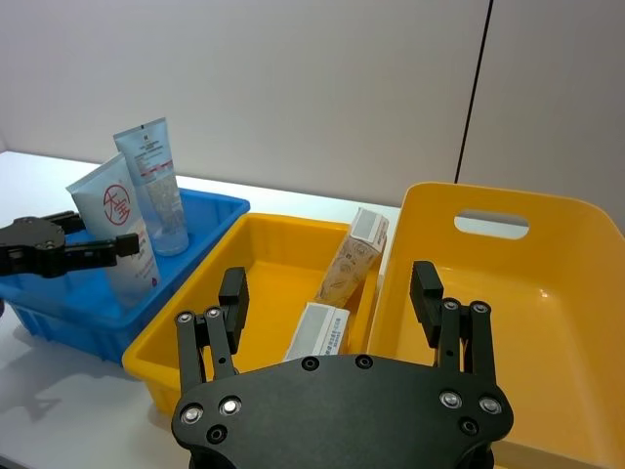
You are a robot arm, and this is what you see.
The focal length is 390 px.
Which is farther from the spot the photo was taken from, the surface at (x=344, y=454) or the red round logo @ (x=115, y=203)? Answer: The red round logo @ (x=115, y=203)
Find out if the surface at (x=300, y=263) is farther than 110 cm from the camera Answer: No
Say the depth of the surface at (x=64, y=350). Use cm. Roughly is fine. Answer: 39 cm
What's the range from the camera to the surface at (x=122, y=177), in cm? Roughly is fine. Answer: 35 cm
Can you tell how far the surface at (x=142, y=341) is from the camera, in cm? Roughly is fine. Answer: 30 cm
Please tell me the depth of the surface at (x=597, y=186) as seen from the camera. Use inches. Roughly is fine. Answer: 19 in
